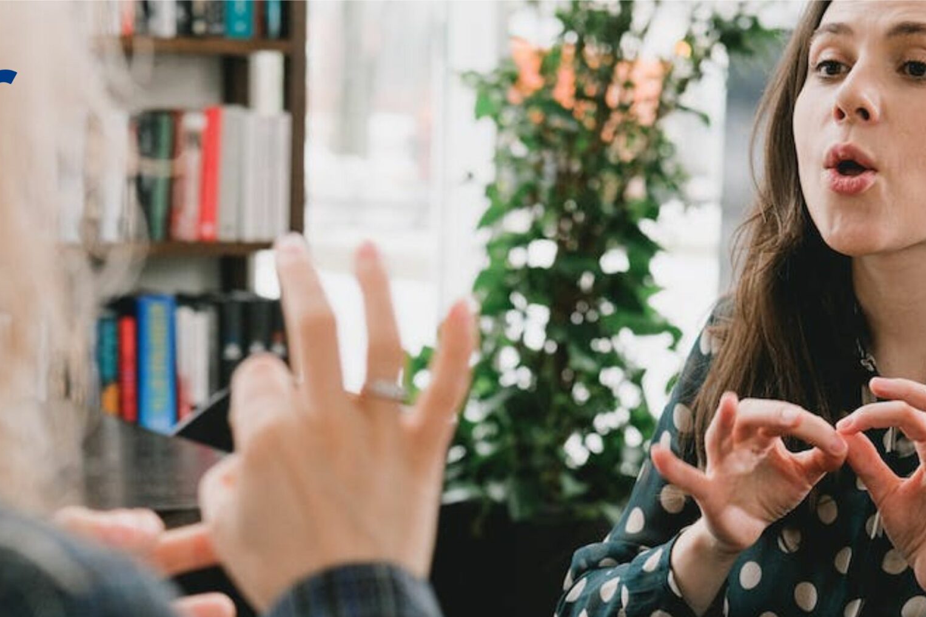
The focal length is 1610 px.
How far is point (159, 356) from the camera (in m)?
3.71
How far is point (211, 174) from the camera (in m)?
3.74
